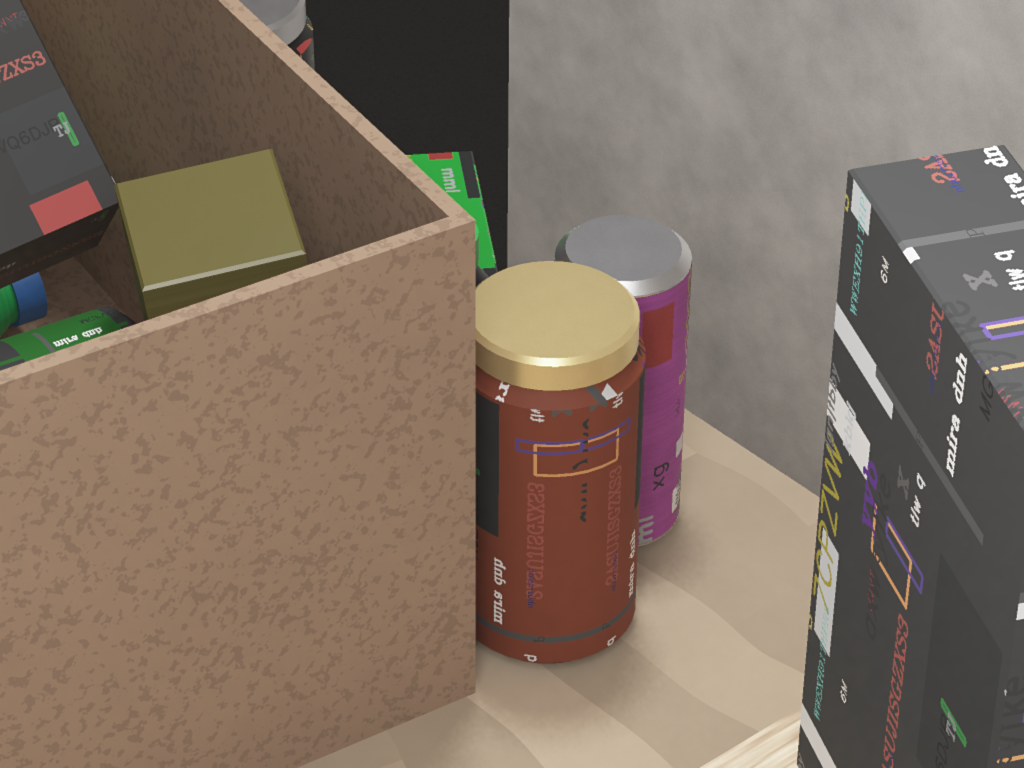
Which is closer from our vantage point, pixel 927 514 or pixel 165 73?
pixel 927 514

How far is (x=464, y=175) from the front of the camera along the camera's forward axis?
1368mm

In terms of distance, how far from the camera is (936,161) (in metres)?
0.64

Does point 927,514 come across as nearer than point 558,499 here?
Yes

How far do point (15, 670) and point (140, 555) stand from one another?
0.06 metres

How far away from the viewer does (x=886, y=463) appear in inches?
25.53

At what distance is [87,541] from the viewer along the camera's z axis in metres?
1.06

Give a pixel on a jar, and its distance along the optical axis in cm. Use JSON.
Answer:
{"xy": [557, 460], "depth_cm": 115.3}

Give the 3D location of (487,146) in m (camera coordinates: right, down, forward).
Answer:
(-0.022, -0.211, 2.795)

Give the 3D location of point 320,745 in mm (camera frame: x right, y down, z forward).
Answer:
(-72, 135, 1176)

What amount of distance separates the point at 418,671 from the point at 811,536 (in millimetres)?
192

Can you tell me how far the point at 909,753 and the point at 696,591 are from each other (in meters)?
0.59

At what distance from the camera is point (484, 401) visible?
3.769 feet

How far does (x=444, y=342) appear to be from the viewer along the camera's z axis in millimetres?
1098

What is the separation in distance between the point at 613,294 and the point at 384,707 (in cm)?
17.8

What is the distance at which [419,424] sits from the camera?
111.3cm

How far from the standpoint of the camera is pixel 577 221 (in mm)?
1922

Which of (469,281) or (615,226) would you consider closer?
(469,281)
